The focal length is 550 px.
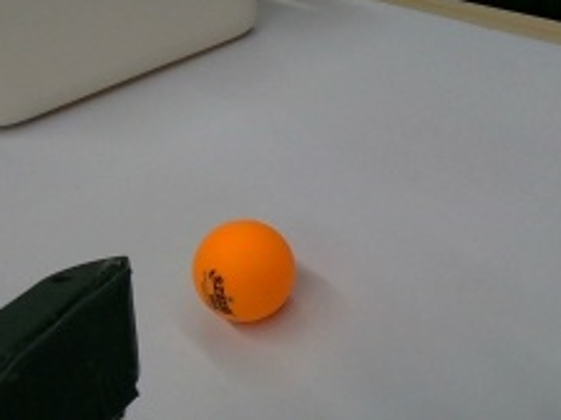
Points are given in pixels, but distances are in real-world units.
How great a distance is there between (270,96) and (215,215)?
13.0cm

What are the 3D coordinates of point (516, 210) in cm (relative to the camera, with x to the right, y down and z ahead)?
(11.2, 0.0, 24.8)

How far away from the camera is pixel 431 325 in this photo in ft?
0.674

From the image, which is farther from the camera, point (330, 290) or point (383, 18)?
point (383, 18)

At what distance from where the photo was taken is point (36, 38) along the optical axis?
0.373m

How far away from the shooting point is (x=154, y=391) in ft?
0.679

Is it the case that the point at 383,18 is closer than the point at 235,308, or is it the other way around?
the point at 235,308

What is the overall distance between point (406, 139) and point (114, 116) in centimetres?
20.4

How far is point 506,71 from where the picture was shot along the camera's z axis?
1.193 ft

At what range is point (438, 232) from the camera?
9.71 inches

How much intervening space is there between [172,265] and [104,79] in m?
0.206

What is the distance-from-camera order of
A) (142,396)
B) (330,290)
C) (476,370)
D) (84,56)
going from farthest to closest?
(84,56) > (330,290) > (142,396) > (476,370)

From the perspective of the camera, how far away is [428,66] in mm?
387

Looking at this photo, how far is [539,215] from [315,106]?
17.1cm

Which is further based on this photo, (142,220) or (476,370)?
(142,220)

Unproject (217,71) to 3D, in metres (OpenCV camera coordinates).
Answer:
(-0.046, -0.105, 0.431)

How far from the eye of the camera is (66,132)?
38.8cm

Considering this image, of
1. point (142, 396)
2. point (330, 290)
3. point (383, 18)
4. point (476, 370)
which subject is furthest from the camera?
point (383, 18)

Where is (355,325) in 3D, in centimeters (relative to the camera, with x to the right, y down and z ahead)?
(3.0, 4.6, 21.3)

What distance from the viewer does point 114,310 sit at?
0.076 metres

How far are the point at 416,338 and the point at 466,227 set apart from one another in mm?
69

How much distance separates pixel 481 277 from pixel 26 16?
31.6 centimetres

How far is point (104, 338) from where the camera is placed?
0.243 feet
